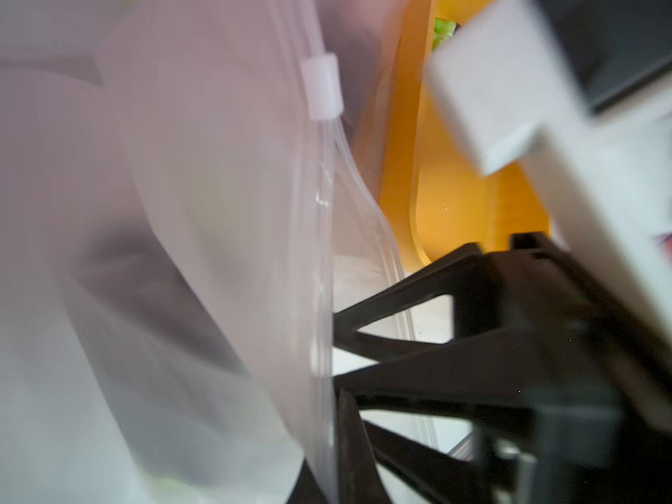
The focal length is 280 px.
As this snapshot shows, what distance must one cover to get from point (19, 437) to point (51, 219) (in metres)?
0.114

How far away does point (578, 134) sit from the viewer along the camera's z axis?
0.201ft

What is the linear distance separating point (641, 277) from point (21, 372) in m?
0.268

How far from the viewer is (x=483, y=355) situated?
82mm

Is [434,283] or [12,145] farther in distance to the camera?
[12,145]

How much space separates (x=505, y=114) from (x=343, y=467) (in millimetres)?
84

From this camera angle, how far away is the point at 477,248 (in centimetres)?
12.2

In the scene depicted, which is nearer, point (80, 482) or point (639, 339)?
point (639, 339)

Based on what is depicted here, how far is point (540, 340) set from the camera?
0.254 feet

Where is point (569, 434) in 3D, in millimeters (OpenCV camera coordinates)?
(55, 41, 68)

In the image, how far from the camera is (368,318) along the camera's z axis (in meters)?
0.130

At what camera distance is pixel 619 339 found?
76mm

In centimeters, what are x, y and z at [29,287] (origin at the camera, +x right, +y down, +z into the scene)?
(-17.6, 1.9, 16.0)

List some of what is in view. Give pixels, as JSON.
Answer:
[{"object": "white slider", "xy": [323, 84]}]

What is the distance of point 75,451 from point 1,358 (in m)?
0.064

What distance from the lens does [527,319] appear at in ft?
0.277

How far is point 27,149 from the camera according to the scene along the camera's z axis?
16.3cm
